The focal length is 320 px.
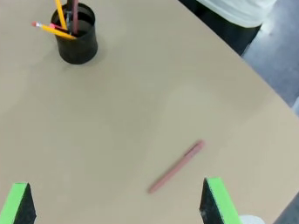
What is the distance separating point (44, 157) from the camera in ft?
1.833

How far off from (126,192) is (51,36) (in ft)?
1.172

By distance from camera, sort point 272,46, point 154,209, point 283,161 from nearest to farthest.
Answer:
point 154,209, point 283,161, point 272,46

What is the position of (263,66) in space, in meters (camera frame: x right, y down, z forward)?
(0.653, -0.252, 1.730)

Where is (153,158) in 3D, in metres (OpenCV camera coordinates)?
(0.009, 0.085, 0.580)

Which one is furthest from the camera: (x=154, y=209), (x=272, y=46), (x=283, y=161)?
(x=272, y=46)

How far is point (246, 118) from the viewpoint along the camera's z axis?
2.045 feet

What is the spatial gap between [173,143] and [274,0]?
49.6 centimetres

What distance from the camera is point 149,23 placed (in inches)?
26.52

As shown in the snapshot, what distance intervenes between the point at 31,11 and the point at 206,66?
0.407 metres

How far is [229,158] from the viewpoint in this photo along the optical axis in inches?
23.38

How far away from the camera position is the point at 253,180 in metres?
0.584

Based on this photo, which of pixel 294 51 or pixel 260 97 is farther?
pixel 294 51

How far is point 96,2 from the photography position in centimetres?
68.0

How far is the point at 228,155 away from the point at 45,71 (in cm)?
39.9

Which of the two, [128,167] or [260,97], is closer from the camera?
[128,167]

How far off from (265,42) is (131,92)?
143.8 cm

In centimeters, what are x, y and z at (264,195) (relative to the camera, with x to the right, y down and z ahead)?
(22.5, 16.2, 57.6)

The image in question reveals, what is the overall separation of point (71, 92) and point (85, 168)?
152 millimetres

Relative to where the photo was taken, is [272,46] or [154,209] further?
[272,46]

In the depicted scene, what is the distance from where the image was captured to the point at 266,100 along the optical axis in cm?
64.1

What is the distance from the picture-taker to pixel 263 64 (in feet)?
5.698

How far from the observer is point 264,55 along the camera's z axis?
5.780ft
